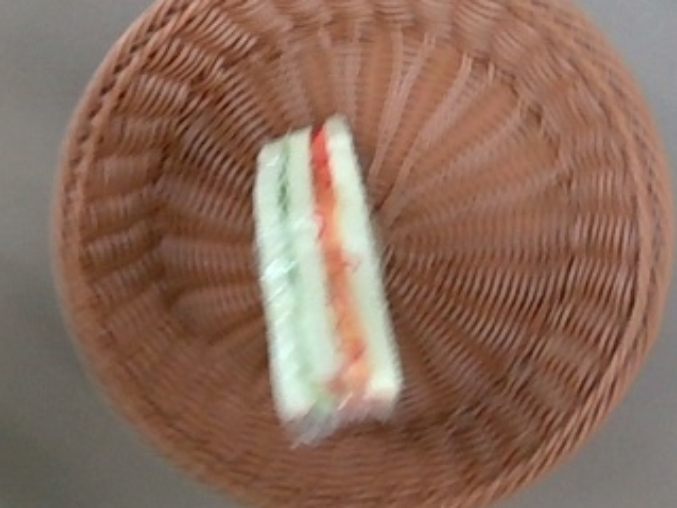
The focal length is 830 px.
In this picture, how far from the camera is the sandwich seen at (323,292) in metres?
=> 0.35 m
farther from camera: the basket seen at (546,175) or pixel (83,496)?
=> pixel (83,496)
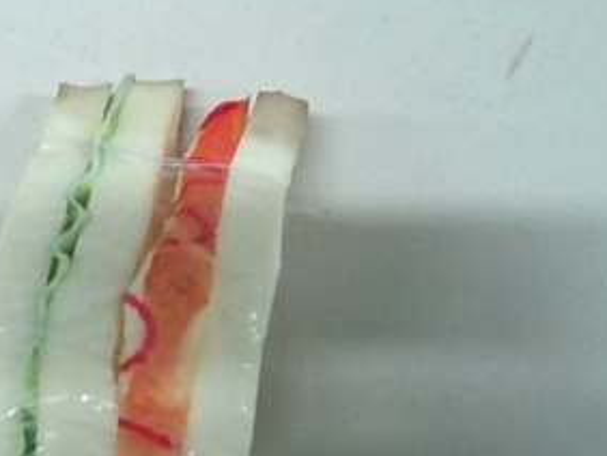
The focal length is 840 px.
In this picture, how far from the camera is the sandwich seen at (121,416) in metres?
=> 0.12 m
farther from camera: pixel (599,183) or pixel (156,448)?
=> pixel (599,183)
